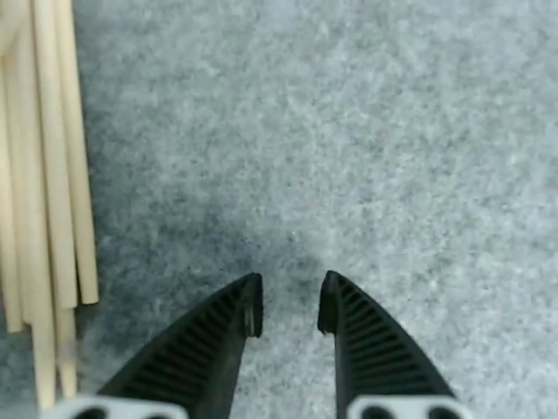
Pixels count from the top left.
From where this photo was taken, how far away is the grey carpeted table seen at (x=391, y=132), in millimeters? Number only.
135
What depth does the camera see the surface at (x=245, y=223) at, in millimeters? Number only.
131
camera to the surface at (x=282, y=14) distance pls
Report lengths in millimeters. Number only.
132
